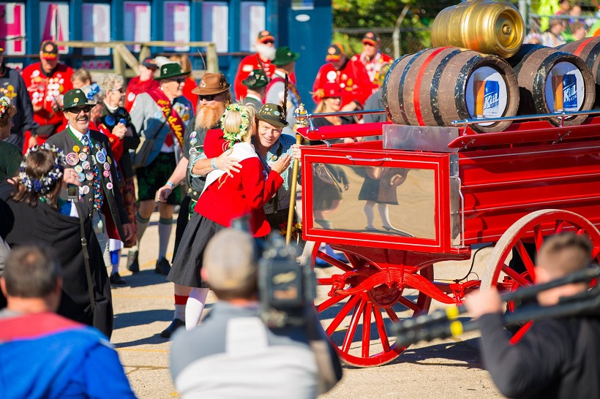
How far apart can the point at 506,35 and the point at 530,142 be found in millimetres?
793

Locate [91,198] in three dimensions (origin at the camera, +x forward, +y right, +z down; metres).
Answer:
(11.91, -1.46, -0.01)

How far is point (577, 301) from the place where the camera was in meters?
5.19

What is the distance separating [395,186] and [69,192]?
6.41 feet

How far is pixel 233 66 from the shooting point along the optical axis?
29363 mm

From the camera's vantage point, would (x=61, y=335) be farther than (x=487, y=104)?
No

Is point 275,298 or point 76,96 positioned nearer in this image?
point 275,298

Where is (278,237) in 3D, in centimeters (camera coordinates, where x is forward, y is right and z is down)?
(512, -7, 11)

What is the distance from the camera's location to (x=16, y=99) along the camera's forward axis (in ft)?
60.4

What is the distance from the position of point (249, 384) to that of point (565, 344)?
105 cm

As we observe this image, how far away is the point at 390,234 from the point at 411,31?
3323cm

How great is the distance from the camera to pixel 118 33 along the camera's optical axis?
90.5 feet

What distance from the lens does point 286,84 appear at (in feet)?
38.2

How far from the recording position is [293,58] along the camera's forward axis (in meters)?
19.2

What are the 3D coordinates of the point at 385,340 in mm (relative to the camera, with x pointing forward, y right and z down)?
(11209, 564, 938)

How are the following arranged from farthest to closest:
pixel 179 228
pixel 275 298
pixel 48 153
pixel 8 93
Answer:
1. pixel 8 93
2. pixel 179 228
3. pixel 48 153
4. pixel 275 298

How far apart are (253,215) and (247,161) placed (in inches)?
19.1

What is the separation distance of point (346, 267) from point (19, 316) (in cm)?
655

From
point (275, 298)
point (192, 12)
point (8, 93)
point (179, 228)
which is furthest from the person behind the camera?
point (192, 12)

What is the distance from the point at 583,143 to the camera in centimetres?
1053

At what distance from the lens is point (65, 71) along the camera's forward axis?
20.1 m

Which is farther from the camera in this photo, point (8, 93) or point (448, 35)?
point (8, 93)

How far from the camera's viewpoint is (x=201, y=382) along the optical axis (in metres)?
4.87
